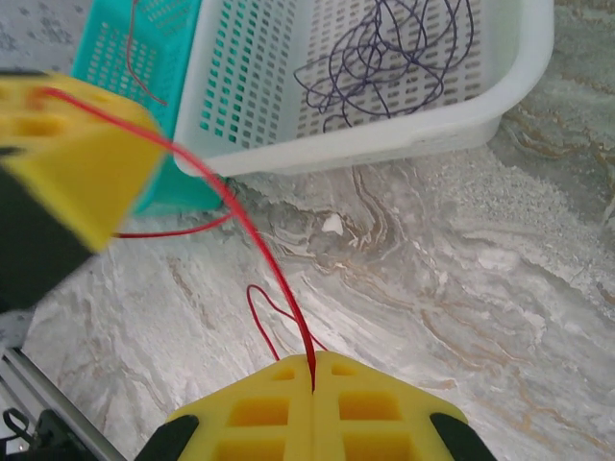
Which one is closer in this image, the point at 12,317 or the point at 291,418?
the point at 291,418

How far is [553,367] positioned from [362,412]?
199 millimetres

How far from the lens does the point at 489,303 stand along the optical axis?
24.3cm

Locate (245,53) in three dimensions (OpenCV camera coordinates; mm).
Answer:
(-60, -169, 354)

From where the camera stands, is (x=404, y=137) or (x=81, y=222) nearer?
(x=81, y=222)

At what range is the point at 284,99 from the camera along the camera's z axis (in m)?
0.38

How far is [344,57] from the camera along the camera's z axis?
360 millimetres

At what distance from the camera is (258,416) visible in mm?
73

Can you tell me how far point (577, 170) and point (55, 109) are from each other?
27.3cm

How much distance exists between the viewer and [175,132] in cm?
31.8

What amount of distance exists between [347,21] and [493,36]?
0.15m

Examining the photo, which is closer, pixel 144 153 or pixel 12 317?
pixel 144 153

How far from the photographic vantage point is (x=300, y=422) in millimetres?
62

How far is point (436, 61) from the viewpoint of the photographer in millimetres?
303

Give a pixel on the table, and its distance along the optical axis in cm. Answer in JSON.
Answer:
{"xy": [432, 288], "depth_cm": 26.6}

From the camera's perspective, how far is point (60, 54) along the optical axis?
0.65 meters

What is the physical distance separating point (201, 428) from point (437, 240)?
241mm

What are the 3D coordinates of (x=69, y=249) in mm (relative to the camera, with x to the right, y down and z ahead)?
(-66, 5, 103)
